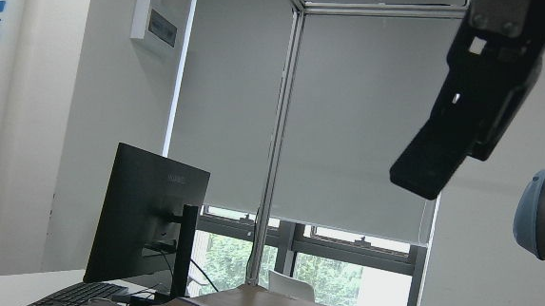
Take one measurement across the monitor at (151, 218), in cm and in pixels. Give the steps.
True size ≈ 31.4 cm
Edges: (136, 276), (167, 158)
Size in the image = √((167 − 136)² + (276 − 158)²) = 122 px
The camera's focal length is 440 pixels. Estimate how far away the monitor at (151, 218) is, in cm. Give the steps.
Distance = focal length × true size / size in the image = 440 × 31.4 / 122 = 113.2 cm
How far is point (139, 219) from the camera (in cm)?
108.4
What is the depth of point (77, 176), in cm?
213.3
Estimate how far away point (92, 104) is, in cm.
215.1
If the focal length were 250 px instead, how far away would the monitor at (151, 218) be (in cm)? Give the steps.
Distance = focal length × true size / size in the image = 250 × 31.4 / 122 = 64.3 cm
